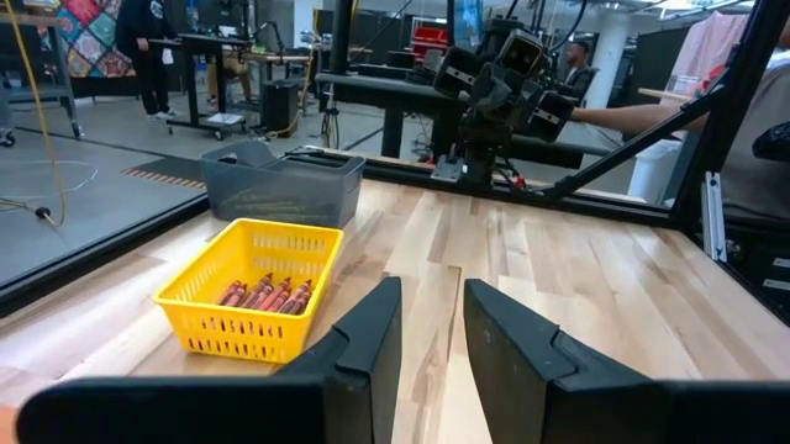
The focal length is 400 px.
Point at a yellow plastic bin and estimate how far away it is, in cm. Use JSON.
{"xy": [259, 247], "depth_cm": 41.5}
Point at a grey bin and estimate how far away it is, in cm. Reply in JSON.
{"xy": [269, 189], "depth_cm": 49.4}
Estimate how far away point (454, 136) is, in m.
1.049
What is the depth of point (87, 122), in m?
4.106
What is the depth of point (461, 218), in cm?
63.0
